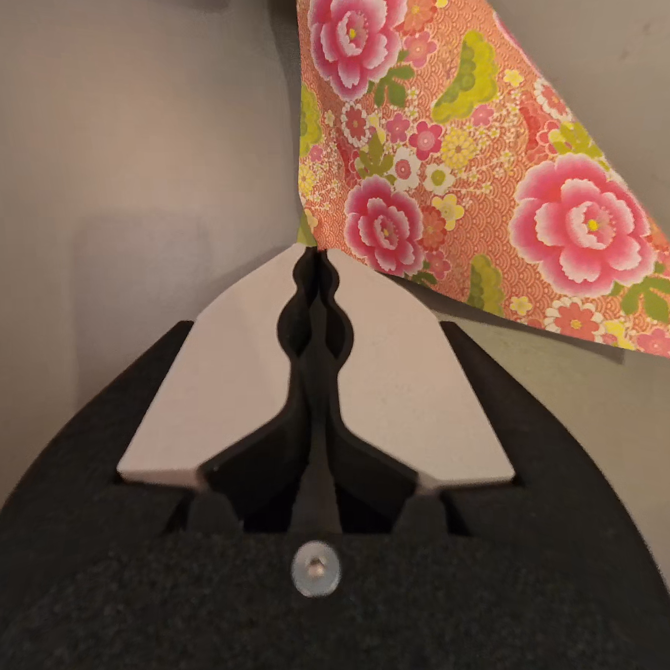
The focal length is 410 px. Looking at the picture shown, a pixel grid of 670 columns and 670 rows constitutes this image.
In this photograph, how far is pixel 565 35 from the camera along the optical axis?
0.137 m

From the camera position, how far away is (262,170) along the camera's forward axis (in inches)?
5.59

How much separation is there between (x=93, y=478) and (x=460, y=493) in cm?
5.6

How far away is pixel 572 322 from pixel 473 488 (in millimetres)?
56

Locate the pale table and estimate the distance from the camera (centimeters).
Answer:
(45, 116), 14.1 centimeters

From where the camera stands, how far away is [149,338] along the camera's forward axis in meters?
0.146

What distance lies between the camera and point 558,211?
98 mm

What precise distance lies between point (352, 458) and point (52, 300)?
13.4cm

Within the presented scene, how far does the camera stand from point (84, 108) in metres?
0.141

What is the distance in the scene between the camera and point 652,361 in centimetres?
14.4

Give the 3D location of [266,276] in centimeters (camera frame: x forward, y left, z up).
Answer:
(10.8, 1.9, 1.7)

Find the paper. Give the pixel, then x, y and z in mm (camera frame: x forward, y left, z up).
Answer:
(440, 127), at (104, -28, 56)

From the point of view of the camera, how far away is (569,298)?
3.92 inches

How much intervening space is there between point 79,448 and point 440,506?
57mm

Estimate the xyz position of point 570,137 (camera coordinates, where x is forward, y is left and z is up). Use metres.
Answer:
(0.097, -0.057, 0.049)

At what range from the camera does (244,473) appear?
0.225 ft
